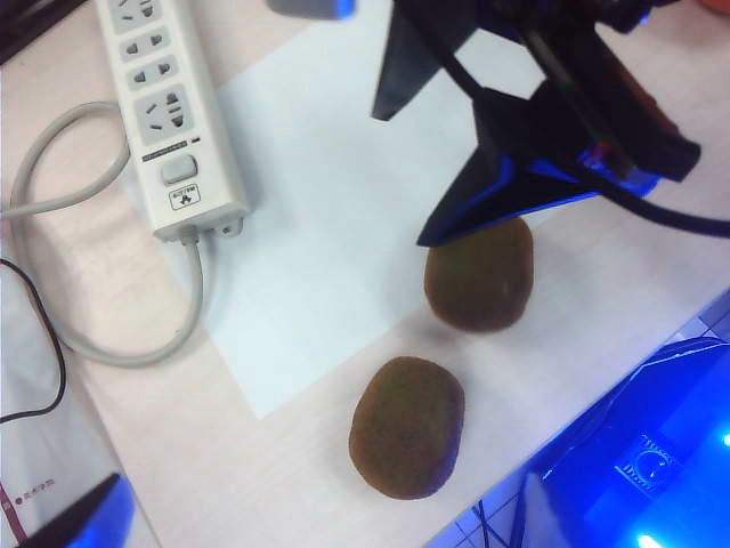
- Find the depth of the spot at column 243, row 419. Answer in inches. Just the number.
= 12.4
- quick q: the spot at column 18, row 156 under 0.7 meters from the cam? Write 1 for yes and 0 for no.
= 1
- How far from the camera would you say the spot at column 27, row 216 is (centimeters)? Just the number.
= 36.5
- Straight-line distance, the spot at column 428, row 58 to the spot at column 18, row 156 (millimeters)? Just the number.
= 317
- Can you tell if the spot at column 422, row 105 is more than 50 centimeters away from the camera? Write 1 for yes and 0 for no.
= 0
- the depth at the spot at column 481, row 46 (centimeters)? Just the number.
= 34.7
